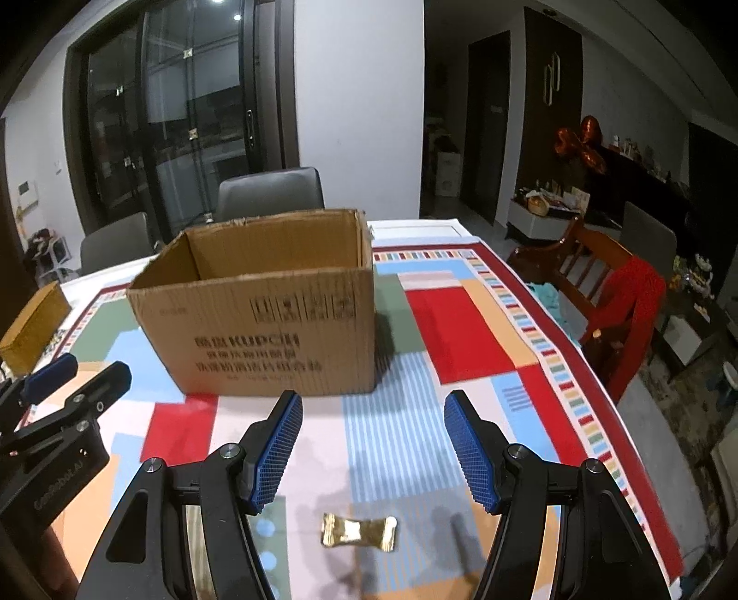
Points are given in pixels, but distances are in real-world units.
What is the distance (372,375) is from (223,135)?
1491 millimetres

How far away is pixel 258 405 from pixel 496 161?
294.5cm

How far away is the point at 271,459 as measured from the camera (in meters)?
0.078

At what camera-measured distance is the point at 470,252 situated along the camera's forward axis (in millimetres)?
552

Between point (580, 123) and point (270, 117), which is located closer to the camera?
point (270, 117)

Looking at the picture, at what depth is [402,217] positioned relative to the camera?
1.415 metres

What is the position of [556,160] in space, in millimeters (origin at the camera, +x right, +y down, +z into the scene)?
(1603, -1380, 1838)

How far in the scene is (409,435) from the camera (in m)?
0.257

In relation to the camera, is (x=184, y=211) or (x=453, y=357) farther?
(x=184, y=211)

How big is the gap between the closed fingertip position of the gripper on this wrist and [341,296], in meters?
0.096

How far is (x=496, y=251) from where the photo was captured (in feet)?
7.024

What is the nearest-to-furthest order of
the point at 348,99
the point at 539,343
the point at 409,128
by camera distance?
the point at 539,343, the point at 348,99, the point at 409,128

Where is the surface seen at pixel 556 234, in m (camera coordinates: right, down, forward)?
(1.510, -0.685, 1.921)

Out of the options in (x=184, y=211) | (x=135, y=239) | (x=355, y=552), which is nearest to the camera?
(x=355, y=552)

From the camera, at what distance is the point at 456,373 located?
12.29 inches

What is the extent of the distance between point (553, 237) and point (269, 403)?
241.6 cm

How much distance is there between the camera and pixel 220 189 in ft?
2.625

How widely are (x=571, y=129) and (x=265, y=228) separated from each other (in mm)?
2725

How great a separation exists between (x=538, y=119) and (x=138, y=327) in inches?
107.61

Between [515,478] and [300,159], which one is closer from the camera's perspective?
[515,478]

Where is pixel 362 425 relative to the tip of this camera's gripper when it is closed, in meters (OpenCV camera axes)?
(-0.012, 0.069, 0.137)

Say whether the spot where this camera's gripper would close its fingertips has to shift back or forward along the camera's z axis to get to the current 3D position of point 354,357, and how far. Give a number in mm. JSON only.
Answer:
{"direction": "forward", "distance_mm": 121}

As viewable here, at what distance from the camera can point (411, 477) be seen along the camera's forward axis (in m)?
0.222

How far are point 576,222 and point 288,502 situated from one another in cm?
87.1

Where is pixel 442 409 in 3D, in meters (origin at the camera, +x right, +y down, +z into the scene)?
(0.071, 0.094, 0.278)

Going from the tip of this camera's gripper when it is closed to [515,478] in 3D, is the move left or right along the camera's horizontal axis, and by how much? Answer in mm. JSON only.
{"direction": "right", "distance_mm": 40}

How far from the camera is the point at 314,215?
306 millimetres
